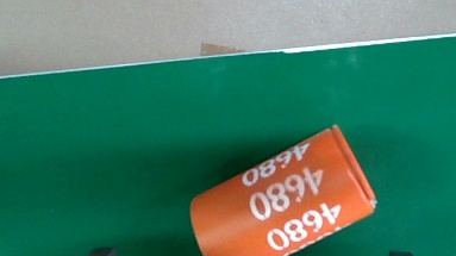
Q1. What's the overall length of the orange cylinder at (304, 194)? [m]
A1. Approx. 0.073 m.

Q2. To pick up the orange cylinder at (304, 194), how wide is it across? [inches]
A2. Approx. 1.6 in.

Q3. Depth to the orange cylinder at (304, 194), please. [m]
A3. Approx. 0.185 m.

